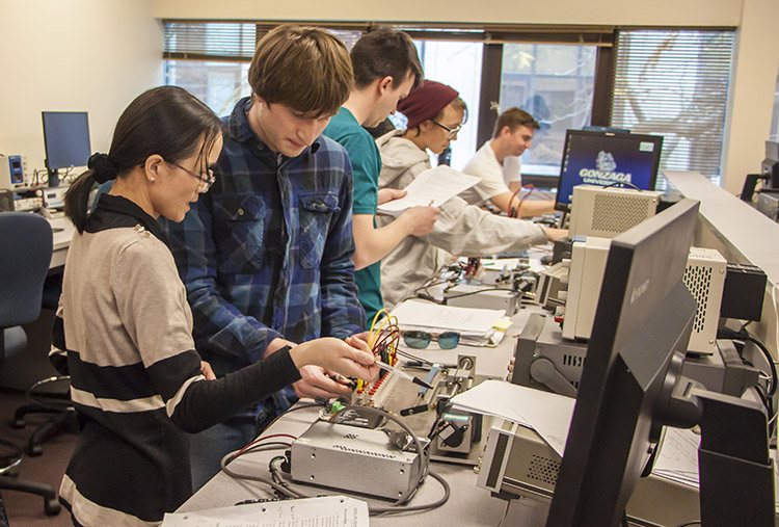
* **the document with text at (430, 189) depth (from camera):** 9.6 feet
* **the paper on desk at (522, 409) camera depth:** 5.1 feet
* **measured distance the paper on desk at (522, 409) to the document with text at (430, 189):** 4.8 feet
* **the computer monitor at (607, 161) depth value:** 12.2 feet
